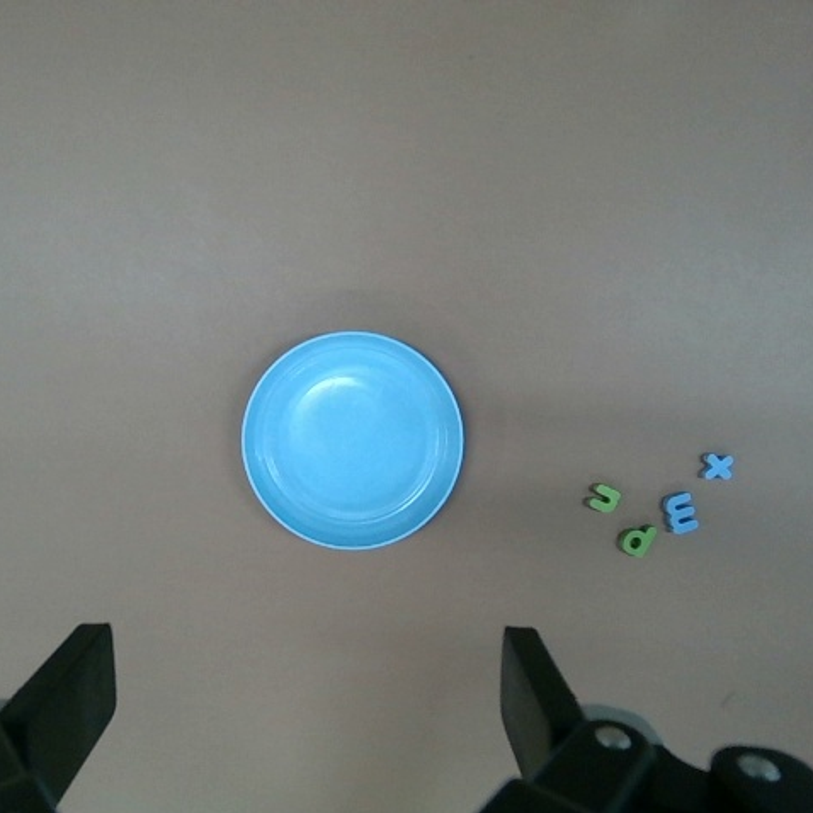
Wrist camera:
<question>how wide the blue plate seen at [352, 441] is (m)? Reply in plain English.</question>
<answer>Looks like 0.200 m.</answer>
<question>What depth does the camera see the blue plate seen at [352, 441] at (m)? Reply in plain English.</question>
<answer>Estimated at 0.613 m.</answer>
